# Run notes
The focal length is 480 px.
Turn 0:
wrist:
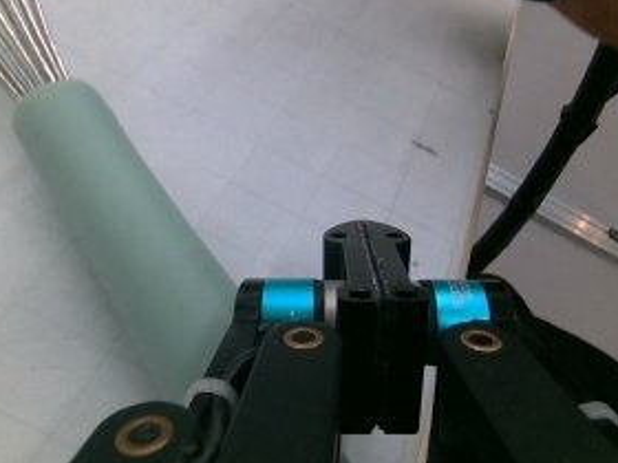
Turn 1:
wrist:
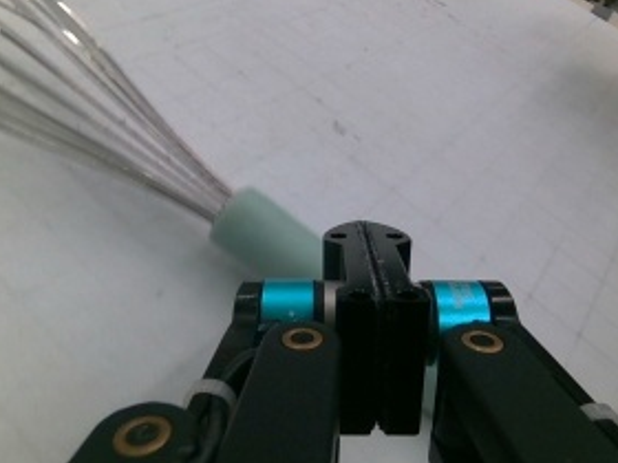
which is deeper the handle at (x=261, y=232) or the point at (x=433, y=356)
The handle at (x=261, y=232) is further away.
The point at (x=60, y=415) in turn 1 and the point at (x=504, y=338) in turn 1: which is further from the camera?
It would be the point at (x=60, y=415) in turn 1.
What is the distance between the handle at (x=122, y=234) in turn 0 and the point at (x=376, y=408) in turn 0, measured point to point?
Just about 56mm.
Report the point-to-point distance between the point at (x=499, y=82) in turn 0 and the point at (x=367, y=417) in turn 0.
About 191mm.
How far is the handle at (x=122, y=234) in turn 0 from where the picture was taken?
Roughly 89mm from the viewpoint.
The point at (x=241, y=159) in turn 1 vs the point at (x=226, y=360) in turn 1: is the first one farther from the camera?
yes
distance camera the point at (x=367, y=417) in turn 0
Its depth is about 81mm.
